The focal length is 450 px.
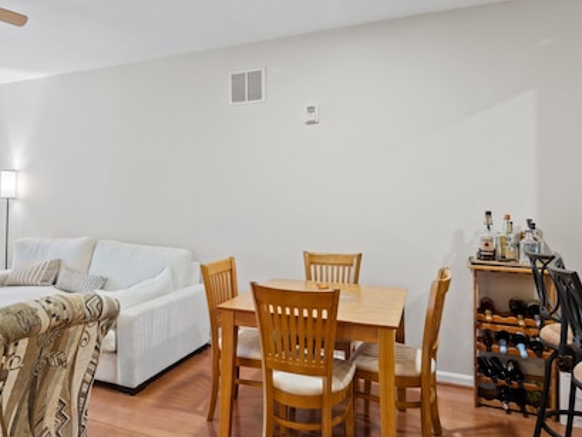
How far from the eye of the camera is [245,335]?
2.88m

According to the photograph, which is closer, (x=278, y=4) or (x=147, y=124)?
(x=278, y=4)

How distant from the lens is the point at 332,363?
2.13 metres

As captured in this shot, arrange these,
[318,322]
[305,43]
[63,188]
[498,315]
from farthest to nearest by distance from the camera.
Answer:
1. [63,188]
2. [305,43]
3. [498,315]
4. [318,322]

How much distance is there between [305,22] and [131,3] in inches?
52.5

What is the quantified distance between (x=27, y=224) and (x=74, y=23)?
266 centimetres

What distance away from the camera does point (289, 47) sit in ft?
12.6

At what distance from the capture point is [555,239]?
10.8 feet

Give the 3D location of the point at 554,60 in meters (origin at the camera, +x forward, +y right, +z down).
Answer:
(3.27, 1.75, -1.07)

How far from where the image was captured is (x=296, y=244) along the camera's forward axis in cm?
387

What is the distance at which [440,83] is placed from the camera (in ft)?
11.4

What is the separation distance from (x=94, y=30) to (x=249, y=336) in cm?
275

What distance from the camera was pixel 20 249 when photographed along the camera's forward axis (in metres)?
4.52

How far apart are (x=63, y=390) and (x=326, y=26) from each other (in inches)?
125

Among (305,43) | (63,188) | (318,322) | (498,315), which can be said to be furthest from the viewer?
(63,188)

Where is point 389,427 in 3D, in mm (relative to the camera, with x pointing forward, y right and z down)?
(2180, 442, 970)

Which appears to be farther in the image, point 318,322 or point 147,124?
point 147,124

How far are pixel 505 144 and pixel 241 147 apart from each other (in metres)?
2.06

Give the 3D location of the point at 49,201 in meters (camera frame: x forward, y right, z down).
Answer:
(4.81, -2.78, -0.20)

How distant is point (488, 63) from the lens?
133 inches

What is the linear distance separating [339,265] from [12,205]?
4.04 metres

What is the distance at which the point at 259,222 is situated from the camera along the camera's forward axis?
398 centimetres

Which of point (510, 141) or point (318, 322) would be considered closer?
point (318, 322)
